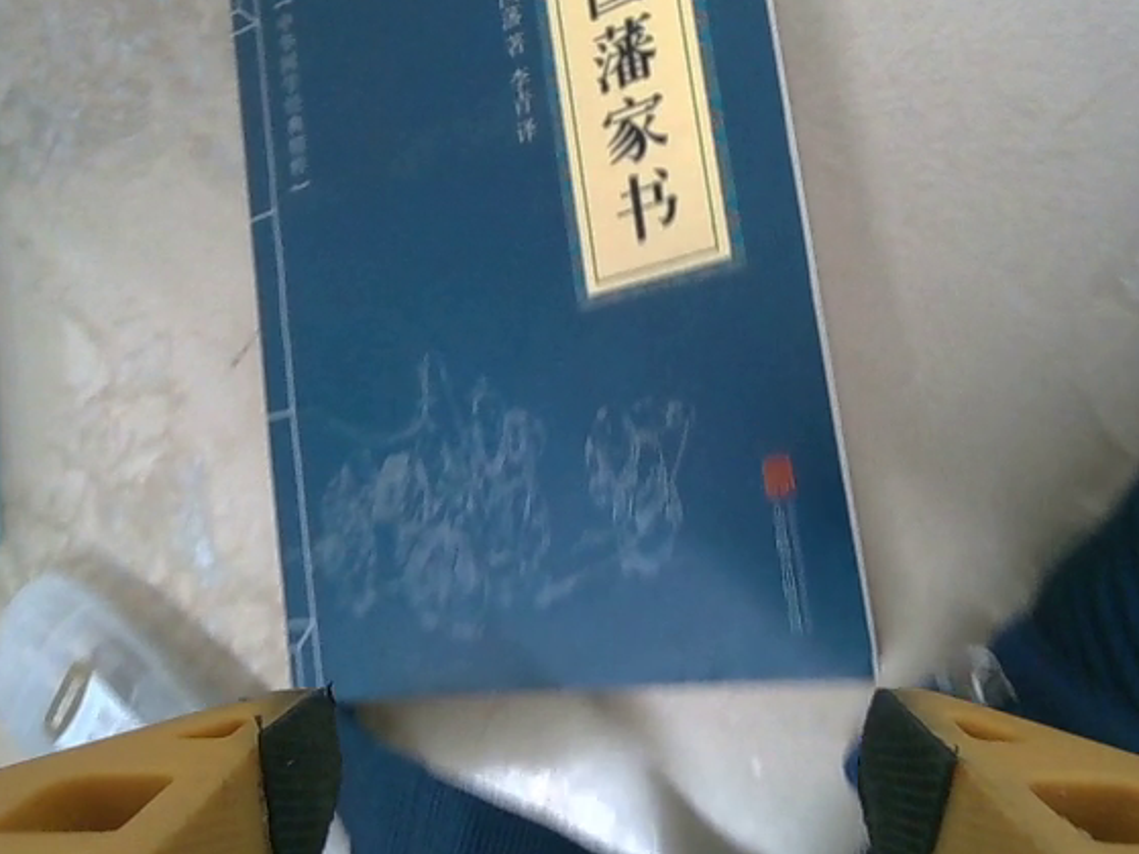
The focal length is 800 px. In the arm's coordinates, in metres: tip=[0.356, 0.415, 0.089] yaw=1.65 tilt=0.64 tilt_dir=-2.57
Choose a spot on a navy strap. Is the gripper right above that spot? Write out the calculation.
Navy strap: at (473, 850)
Going straight down, the gripper lands at: (703, 649)
Gap right in the picture ≈ -0.037 m
Gap up in the picture ≈ -0.033 m
Picture right, in the arm's axes = (cos(yaw), sin(yaw)) = (cos(1.65), sin(1.65)) = (-0.079, 0.997)
Picture up, in the arm's axes = (-sin(yaw), cos(yaw)) = (-0.997, -0.079)
Move = gap right × picture right + gap up × picture up = -0.037 × (-0.079, 0.997) + (-0.033) × (-0.997, -0.079) = (0.036, -0.034) m
Goal = tip + move = (0.356, 0.415) + (0.036, -0.034) = (0.392, 0.381) m
Distance to move = √(0.036² + (-0.034)²) = 0.050 m
Lined up (within 0.02 m)? 0.050 ≥ 0.02, so no
